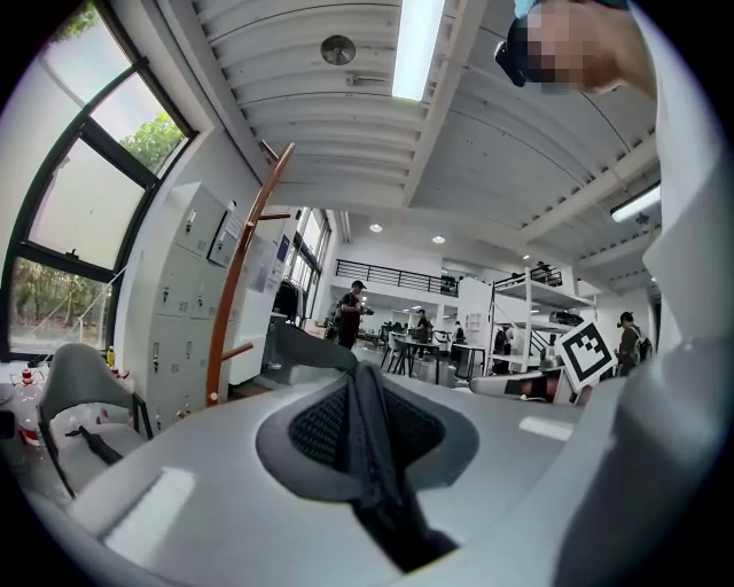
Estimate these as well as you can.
I'm checking: pixel (257, 170) further than 4 feet from the camera? -> Yes.
How big is the depth gap between pixel (263, 336) and the coat rack at (224, 304)? -> Depth difference is 5.3 feet.
What's the z-distance of pixel (387, 189) from the camera? -> Roughly 6.7 feet.
What's the range from the camera to pixel (224, 228)? -> That's 3.6 feet.
which one is more distant pixel (354, 258) or pixel (467, 232) -> I think pixel (354, 258).
